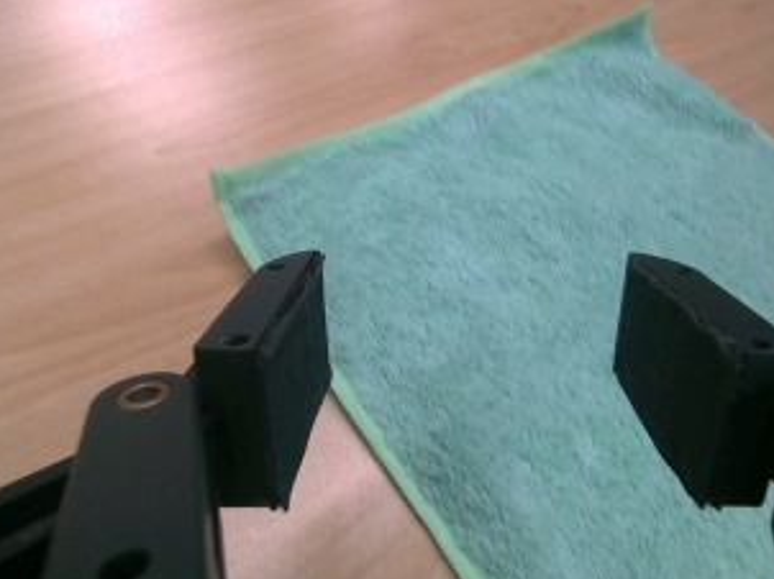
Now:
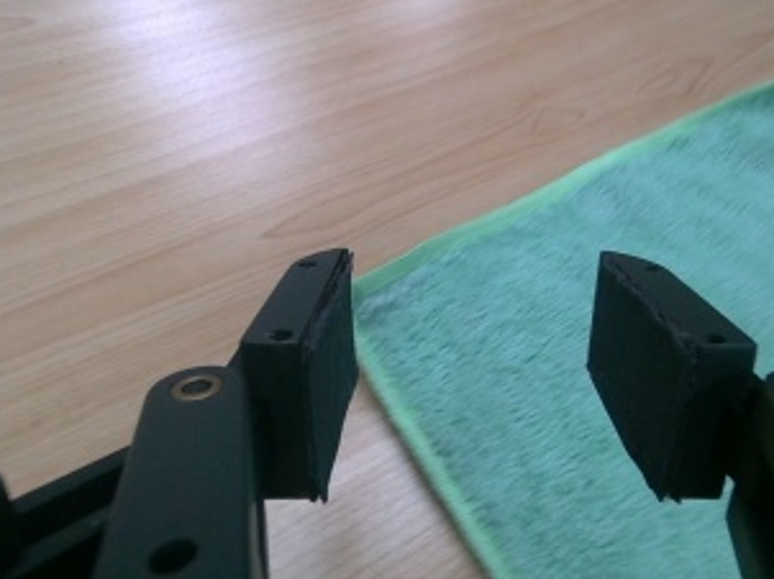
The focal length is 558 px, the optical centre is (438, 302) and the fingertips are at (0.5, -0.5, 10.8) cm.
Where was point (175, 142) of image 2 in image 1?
[75, 74]
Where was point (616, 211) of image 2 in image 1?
[476, 127]
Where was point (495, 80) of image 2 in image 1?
[382, 23]
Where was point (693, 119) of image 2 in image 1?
[551, 51]
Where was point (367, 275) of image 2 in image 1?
[239, 168]
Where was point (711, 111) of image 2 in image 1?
[567, 45]
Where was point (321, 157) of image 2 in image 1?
[218, 87]
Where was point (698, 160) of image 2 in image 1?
[555, 86]
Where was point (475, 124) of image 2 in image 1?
[359, 58]
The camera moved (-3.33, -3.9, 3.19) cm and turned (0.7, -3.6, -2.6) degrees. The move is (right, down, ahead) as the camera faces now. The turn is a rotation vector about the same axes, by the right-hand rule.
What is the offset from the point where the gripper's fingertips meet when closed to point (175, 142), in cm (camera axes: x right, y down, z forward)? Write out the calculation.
Same point in image 1: (75, 74)
Lens distortion: small
Corrected for the turn = (75, 74) rotated by (-0.7, 3.6, 2.6) degrees = (135, 75)
Shift in y = 75 - 142 = -67 px
Pixels from centre = 75 - 302 = -227 px
Depth = (focal length * move down - pixels from centre * move ahead) / shift = (558 * (-3.9) - (-227) * 3.19) / (-67) = (-2176.2 - (-724.13)) / (-67) = -1452.07 / (-67) = 21.7 cm
Right of the camera = (x - centre x) * depth / focal length = (175 - 438) * 21.7 / 558 = -10.2 cm
Down from the camera = (y - centre y) * depth / focal length = (142 - 302) * 21.7 / 558 = -6.2 cm
From the fingertips = (right, down, depth) - fingertips = (-10.2, -6.2, 21.7) - (0.5, -0.5, 10.8) = (-10.7, -5.7, 10.9) cm
Between the fingers? no
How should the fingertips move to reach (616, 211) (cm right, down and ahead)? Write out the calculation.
Same point in image 1: (476, 127)
Lens distortion: small
Corrected for the turn = (476, 127) rotated by (-0.7, 3.6, 2.6) degrees = (519, 136)
Shift in x = 519 - 616 = -97 px
Pixels from centre = 519 - 438 = 81 px
Depth = (focal length * move right - pixels from centre * move ahead) / shift = (558 * (-3.33) - 81 * 3.19) / (-97) = (-1858.14 - 258.39) / (-97) = -2116.53 / (-97) = 21.8 cm
Right of the camera = (x - centre x) * depth / focal length = (616 - 438) * 21.8 / 558 = 7.0 cm
Down from the camera = (y - centre y) * depth / focal length = (211 - 302) * 21.8 / 558 = -3.6 cm
From the fingertips = (right, down, depth) - fingertips = (7.0, -3.6, 21.8) - (0.5, -0.5, 10.8) = (6.5, -3.1, 11.0) cm
Between the fingers? no
